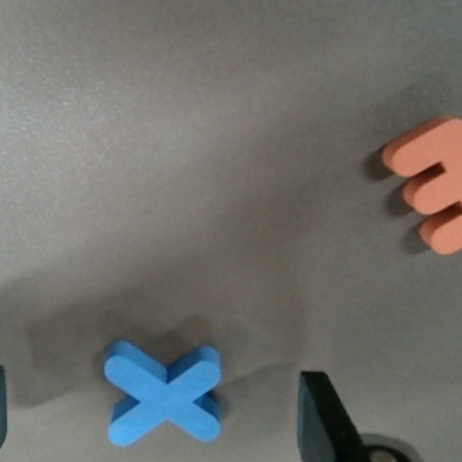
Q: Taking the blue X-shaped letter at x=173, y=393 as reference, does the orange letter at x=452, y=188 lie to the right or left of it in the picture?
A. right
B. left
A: A
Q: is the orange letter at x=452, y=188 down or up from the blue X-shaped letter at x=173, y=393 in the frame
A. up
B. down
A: A
